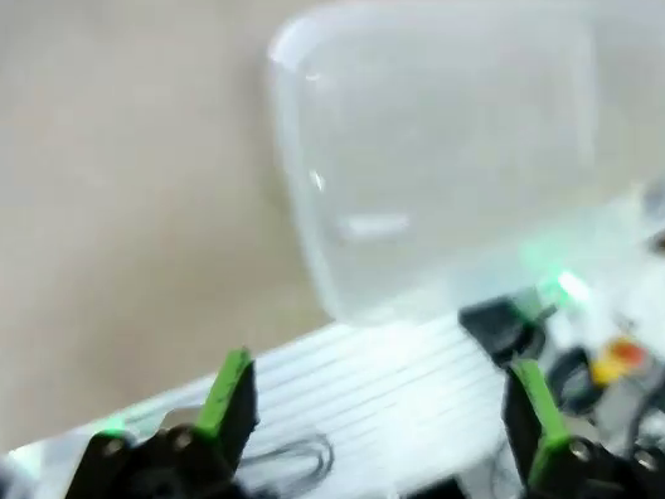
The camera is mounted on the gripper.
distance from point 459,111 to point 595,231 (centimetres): 21.5
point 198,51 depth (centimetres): 31.1
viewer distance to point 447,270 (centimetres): 41.5
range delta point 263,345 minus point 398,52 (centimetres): 6.7
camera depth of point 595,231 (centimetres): 43.9
